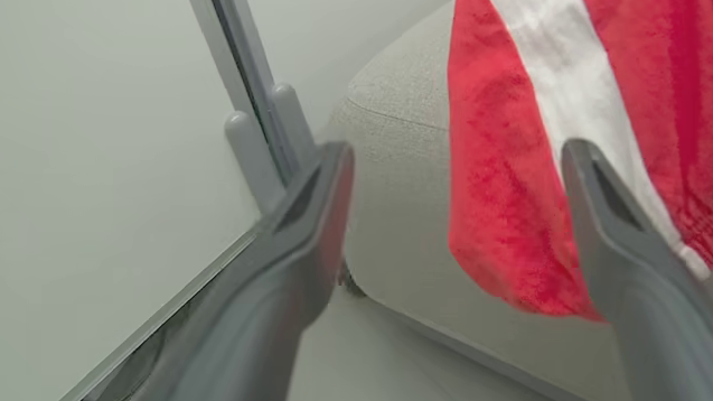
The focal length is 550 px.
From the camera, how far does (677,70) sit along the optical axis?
0.420 feet

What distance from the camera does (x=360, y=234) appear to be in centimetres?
54.8

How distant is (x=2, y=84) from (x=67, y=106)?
0.060m

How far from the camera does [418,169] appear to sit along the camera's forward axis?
1.465ft

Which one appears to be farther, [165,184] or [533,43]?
[165,184]

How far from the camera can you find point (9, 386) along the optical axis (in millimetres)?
646

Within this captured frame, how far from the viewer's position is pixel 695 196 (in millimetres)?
131

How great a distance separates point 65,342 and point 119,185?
17.4cm

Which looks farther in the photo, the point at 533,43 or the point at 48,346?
the point at 48,346

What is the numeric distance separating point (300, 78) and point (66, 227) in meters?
0.344

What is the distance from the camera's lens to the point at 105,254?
26.81 inches

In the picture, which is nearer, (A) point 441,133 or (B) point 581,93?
(B) point 581,93

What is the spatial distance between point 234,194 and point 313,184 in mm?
713

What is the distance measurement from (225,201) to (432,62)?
15.85 inches

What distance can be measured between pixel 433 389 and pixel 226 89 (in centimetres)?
44.4

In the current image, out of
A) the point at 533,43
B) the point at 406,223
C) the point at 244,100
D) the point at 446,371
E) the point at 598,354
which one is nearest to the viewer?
the point at 533,43

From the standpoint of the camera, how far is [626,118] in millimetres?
138

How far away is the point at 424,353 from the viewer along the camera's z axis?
2.260ft

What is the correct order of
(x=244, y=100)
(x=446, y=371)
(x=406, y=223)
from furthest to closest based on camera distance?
(x=244, y=100), (x=446, y=371), (x=406, y=223)

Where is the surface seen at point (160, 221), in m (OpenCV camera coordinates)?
(-0.228, 0.021, 0.720)

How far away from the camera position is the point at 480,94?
175 millimetres

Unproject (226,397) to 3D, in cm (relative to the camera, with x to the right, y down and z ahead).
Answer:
(-1.4, 2.2, 6.9)

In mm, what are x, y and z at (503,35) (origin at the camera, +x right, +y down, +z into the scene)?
(47, -53, 168)
